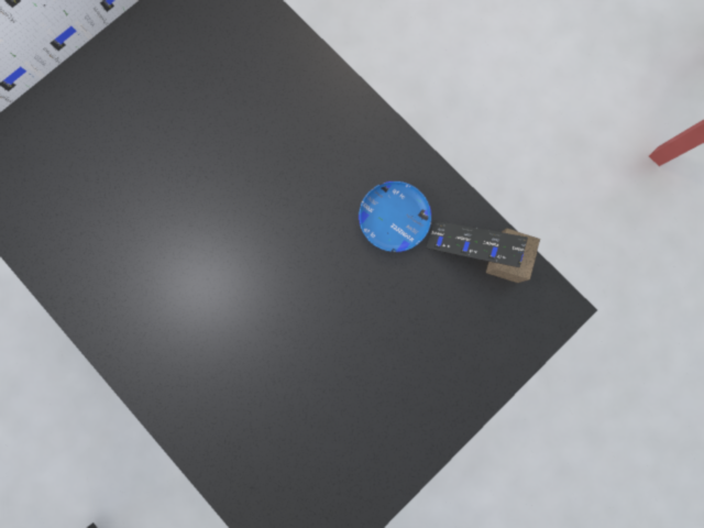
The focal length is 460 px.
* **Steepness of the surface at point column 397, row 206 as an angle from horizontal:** 0°
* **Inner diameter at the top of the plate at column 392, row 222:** 16.9 cm
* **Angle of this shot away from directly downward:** 8°
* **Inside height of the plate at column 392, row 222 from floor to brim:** 2.0 cm
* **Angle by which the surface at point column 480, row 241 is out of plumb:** 64°
